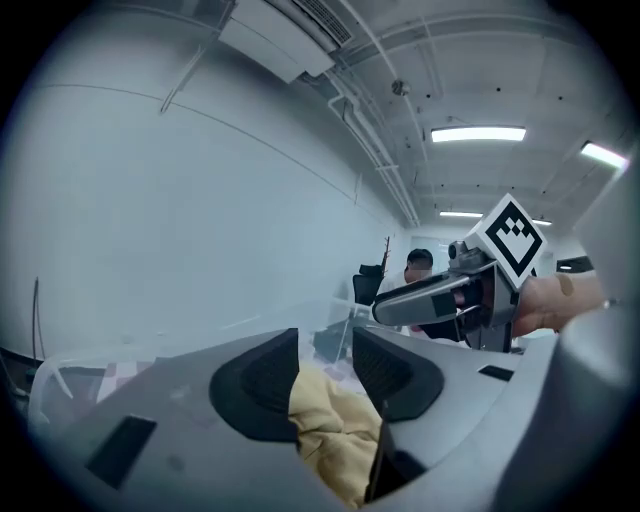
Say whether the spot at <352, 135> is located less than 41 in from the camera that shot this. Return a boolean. False
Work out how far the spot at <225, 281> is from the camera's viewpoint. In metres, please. I'd say 1.121 m.
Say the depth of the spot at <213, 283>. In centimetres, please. About 104.5 cm.
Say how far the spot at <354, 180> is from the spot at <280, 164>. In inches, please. It's about 57.2 in.
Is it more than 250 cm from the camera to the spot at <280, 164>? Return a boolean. False
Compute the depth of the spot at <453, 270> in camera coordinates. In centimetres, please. Close to 15.7 cm.
